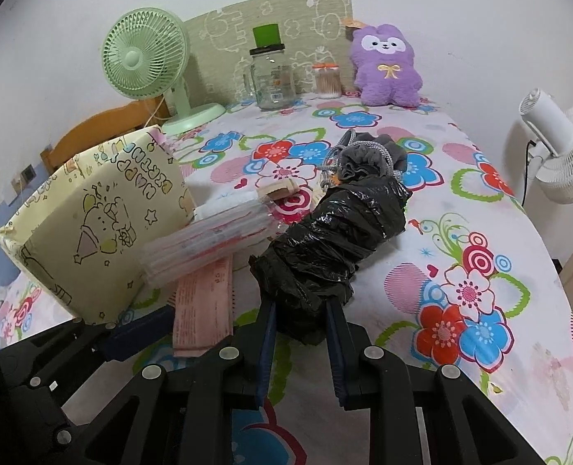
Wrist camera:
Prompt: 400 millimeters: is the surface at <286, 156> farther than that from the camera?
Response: No.

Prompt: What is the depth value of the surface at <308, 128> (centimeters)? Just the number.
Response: 36.3

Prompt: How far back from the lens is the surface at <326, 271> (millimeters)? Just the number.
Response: 122

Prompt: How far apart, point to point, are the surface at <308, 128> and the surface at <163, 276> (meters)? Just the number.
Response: 0.303

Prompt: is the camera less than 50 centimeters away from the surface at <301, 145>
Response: Yes.

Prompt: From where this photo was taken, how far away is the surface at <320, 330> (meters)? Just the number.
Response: 0.114

